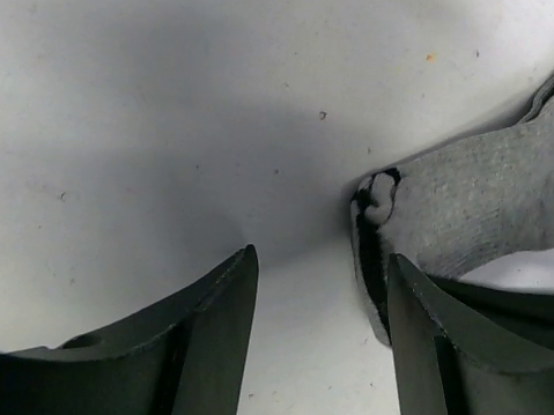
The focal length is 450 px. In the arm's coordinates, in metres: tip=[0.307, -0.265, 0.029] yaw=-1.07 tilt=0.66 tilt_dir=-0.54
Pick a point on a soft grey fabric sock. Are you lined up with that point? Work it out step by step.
Soft grey fabric sock: pixel (492, 195)
Going straight down, the gripper lands at: (295, 234)
Error right in the picture ≈ 0.092 m
Error up in the picture ≈ -0.008 m (as if seen from straight overhead; perspective puts the point's pixel above the landing spot)
Picture right, in the arm's axes = (cos(yaw), sin(yaw)) = (cos(-1.07), sin(-1.07)) = (0.480, -0.877)
Picture up, in the arm's axes = (-sin(yaw), cos(yaw)) = (0.877, 0.480)
Move = error right · picture right + error up · picture up = 0.092 · (0.480, -0.877) + (-0.008) · (0.877, 0.480) = (0.037, -0.085) m
Target = tip + move = (0.307, -0.265) + (0.037, -0.085) = (0.344, -0.350) m
Length of the move = √(0.037² + (-0.085)²) = 0.093 m
Lined up (within 0.02 m)? 0.093 ≥ 0.02, so no
